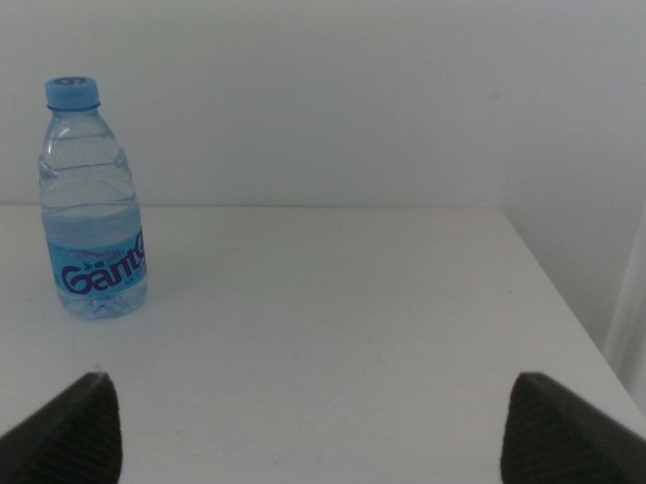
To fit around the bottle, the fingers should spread 62 millimeters.
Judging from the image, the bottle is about 165 millimeters long.
